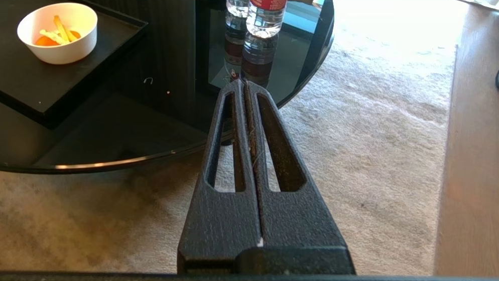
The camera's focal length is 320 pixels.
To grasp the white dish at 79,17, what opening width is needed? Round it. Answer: The white dish at 79,17: about 12 cm.
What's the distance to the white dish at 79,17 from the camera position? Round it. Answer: About 55 cm.
